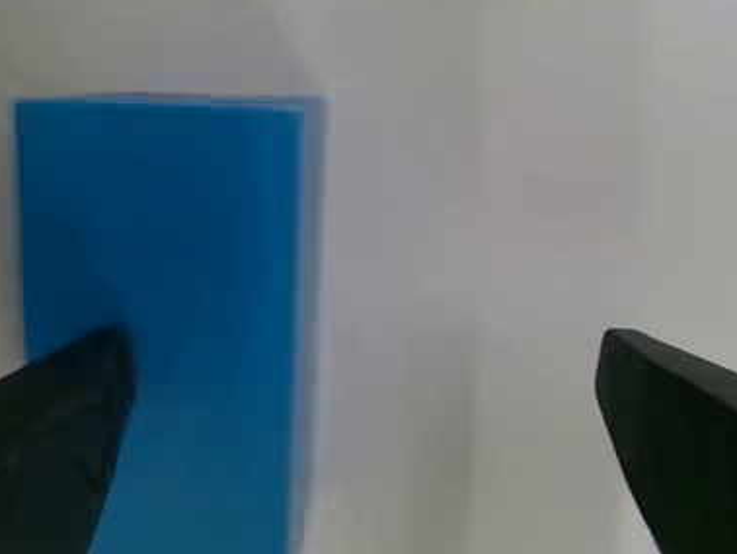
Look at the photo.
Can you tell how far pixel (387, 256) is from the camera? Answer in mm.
129 millimeters
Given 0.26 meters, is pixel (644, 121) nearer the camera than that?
Yes
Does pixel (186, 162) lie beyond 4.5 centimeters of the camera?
Yes
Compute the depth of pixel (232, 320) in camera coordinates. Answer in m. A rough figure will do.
0.09 meters
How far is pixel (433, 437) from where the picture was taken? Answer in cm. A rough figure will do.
14 centimeters
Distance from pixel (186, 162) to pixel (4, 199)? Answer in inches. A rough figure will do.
2 inches
